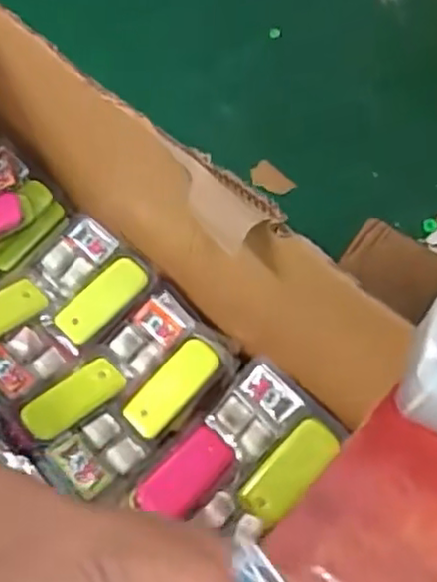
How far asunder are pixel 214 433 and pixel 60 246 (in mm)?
258

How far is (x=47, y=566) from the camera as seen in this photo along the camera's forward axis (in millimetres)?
231

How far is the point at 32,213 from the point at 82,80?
206 mm

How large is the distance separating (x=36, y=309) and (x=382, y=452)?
1.395ft

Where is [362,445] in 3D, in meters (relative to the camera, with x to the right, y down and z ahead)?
(0.078, 0.085, 0.381)

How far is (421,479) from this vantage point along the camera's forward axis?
37.5 cm

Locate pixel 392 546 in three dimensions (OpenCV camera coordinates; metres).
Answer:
(0.089, 0.131, 0.359)

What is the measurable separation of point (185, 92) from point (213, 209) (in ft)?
3.054

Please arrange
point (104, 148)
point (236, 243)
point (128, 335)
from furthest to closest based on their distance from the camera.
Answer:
point (128, 335) → point (104, 148) → point (236, 243)

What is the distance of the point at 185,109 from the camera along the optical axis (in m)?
1.409

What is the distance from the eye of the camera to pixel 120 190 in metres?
0.656

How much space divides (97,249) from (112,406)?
0.575 feet

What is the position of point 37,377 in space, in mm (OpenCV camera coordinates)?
(-178, 85, 646)

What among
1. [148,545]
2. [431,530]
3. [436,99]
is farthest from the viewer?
[436,99]

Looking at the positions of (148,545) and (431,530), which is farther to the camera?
(431,530)

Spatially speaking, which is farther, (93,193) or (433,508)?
(93,193)

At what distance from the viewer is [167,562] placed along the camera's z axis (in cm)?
23.3

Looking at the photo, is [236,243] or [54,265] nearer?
[236,243]

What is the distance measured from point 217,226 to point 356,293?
0.126m

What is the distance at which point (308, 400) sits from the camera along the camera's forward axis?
0.650m

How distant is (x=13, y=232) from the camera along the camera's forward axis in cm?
74.2

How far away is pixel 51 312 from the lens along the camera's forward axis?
0.698 metres

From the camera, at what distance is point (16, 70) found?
0.650m
